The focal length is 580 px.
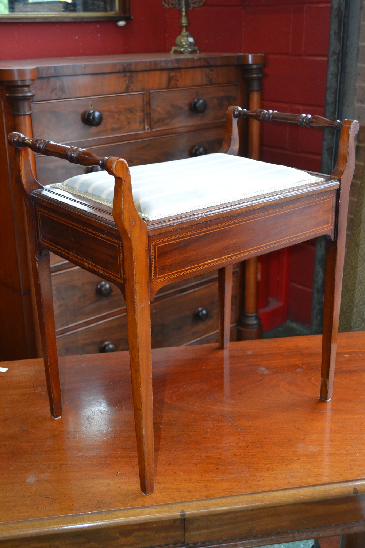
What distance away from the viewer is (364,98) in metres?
1.83

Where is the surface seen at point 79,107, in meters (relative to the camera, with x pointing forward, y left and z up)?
(1.60, 0.28, 0.46)

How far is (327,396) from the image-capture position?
1.33 m

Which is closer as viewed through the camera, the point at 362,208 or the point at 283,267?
the point at 362,208

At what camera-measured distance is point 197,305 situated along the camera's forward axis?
2068 mm

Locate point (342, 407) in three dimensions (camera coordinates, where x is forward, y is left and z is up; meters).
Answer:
(1.31, -0.36, -0.30)

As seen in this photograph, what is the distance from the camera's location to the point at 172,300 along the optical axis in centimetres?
198

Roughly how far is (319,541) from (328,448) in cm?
48

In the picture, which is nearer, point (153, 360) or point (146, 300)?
point (146, 300)

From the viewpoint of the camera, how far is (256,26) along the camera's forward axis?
86.5 inches

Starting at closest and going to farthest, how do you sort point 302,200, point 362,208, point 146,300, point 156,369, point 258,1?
point 146,300, point 302,200, point 156,369, point 362,208, point 258,1

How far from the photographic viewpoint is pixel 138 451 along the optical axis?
3.37 feet

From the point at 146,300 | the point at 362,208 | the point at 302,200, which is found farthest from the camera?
the point at 362,208

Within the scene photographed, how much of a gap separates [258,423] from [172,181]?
554mm

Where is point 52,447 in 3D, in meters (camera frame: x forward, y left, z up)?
(1.20, 0.27, -0.36)

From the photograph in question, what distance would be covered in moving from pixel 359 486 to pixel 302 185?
0.58 m

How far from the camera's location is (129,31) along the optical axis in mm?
2225

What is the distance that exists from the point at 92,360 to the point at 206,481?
0.55m

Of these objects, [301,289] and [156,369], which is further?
[301,289]

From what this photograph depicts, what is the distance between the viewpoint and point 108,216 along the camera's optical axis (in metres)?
0.98

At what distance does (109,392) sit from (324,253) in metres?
1.10

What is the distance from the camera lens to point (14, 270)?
1682mm

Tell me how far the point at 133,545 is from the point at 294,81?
5.46 ft
